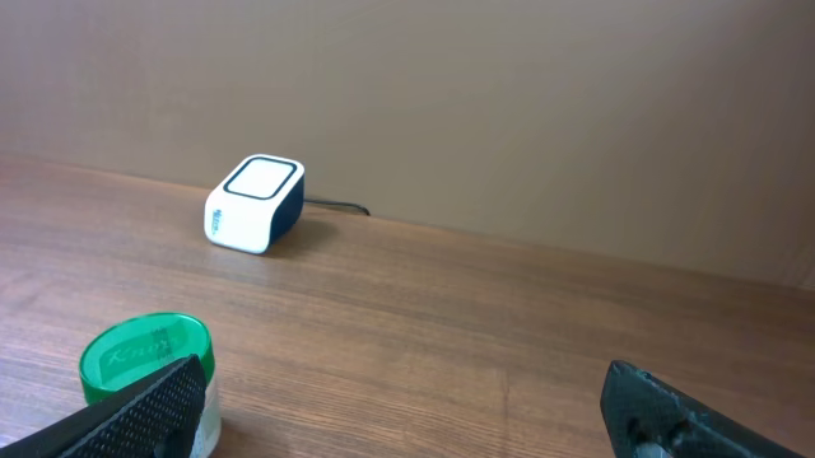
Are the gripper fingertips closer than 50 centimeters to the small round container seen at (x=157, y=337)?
yes
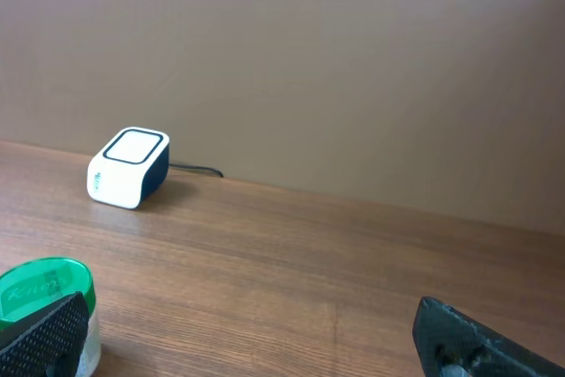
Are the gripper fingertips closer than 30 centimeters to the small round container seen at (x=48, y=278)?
yes
